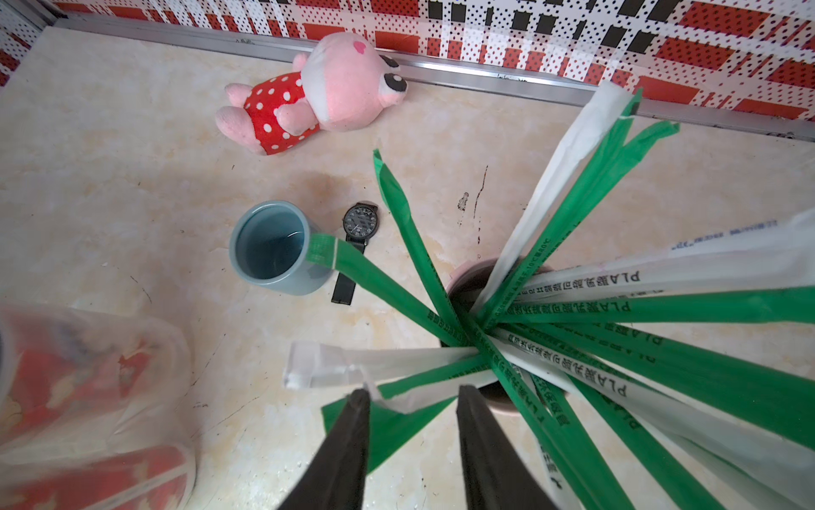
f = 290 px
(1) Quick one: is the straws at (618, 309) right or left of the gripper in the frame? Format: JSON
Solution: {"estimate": "right"}
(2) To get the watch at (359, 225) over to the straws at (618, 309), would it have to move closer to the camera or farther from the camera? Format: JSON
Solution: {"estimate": "closer"}
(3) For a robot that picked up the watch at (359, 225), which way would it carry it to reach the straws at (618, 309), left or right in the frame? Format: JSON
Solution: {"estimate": "right"}
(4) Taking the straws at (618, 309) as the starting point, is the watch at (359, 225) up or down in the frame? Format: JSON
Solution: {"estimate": "up"}
